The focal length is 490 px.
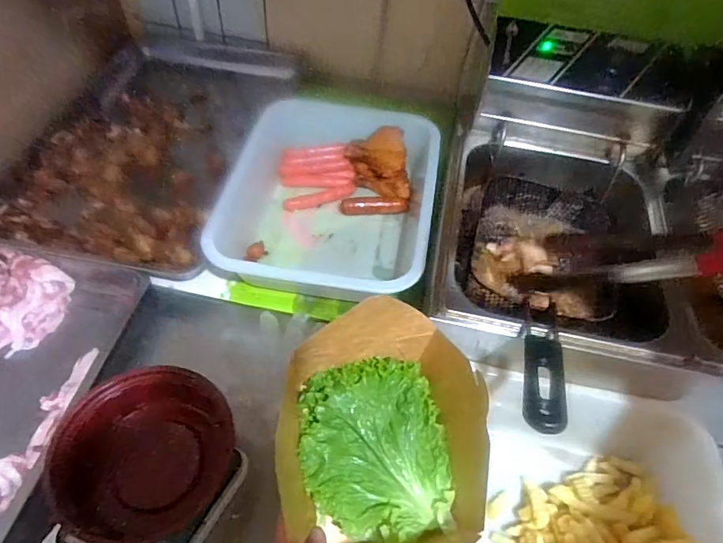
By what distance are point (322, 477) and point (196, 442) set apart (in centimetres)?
18.3

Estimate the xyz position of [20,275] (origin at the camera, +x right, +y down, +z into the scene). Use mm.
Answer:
(-460, 6, 662)

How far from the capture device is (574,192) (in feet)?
2.322

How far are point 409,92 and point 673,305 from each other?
2.161 feet

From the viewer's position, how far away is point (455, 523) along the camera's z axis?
16.70 inches

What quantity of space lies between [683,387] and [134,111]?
37.79 inches

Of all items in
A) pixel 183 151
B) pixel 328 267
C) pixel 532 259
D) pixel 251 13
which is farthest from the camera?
pixel 251 13

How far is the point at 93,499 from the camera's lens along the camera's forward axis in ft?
1.618

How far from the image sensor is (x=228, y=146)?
0.905m

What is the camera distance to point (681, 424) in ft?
1.773

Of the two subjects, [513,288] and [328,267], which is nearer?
[513,288]

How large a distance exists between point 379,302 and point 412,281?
20.8cm

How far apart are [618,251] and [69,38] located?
987mm

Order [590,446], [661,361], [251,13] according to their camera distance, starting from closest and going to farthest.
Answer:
[661,361] < [590,446] < [251,13]

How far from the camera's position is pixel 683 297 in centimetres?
55.1

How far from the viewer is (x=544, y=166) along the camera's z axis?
746mm

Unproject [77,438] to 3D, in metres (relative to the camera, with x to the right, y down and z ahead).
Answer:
(-0.291, 0.171, 0.502)

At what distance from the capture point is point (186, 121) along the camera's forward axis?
3.047 ft

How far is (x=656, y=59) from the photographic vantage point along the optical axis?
653 millimetres

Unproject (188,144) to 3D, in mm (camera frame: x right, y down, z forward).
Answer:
(-313, -229, 886)

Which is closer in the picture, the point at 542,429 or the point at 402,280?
the point at 542,429

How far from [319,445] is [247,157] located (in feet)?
1.481

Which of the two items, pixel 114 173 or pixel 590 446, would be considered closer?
pixel 590 446
